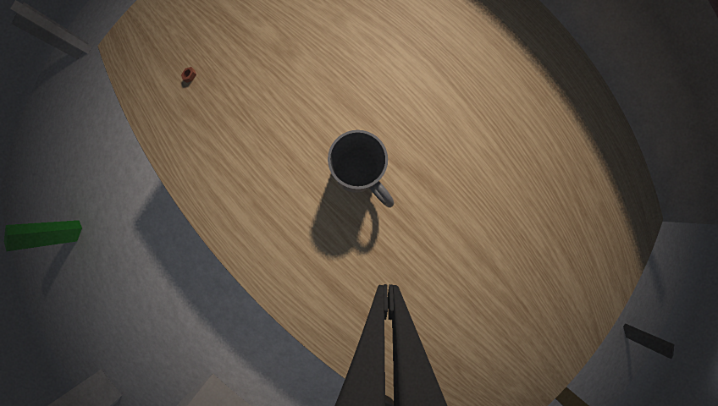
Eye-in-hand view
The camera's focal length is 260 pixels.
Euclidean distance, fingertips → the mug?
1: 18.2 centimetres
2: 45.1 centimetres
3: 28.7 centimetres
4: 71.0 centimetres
3
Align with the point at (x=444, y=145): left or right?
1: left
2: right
2
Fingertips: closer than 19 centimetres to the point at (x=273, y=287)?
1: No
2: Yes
1
